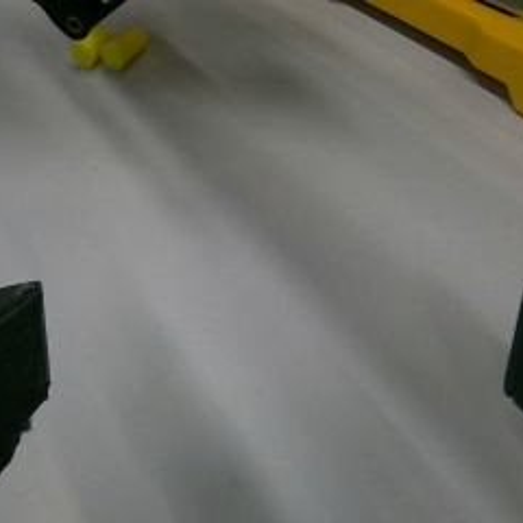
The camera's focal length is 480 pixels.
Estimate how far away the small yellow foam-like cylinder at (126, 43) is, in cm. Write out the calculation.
Real span ~ 2.4 cm
Edge pixels: (106, 64), (140, 30)
Apparent span = sqrt((140 - 106)**2 + (64 - 30)**2) = 48 px
Depth = focal length * real span / apparent span = 480 * 2.4 / 48 = 24.0 cm
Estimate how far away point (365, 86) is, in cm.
20.8
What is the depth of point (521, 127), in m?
0.185
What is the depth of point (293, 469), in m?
0.120
